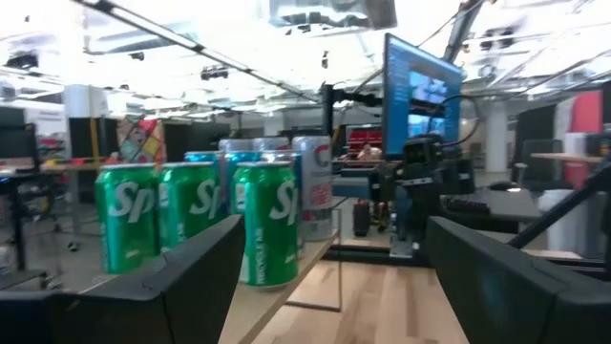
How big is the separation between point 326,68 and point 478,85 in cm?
222.9

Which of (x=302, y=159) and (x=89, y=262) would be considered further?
(x=89, y=262)

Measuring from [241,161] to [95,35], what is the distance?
4.874 m

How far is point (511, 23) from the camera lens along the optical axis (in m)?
4.013

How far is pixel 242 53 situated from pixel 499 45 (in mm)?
3549

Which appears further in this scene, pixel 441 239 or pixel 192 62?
pixel 192 62

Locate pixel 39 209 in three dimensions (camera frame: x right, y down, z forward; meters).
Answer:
(-2.467, 0.319, 2.808)

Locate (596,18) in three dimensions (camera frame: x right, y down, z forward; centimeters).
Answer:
(355.0, -192.7, 379.1)

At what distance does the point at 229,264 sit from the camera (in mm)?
90

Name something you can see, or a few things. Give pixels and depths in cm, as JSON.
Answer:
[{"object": "green cans", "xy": [269, 223], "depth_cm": 28.6}]

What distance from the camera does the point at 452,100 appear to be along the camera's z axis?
1.419 metres

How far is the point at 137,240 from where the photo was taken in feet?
1.047

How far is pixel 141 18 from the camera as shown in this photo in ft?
11.319

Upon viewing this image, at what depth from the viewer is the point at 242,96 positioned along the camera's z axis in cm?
484.8

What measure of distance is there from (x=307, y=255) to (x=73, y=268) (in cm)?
328.0

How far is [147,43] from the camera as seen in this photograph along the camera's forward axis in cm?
411.5

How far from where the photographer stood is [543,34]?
401.2 cm

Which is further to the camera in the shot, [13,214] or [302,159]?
[13,214]
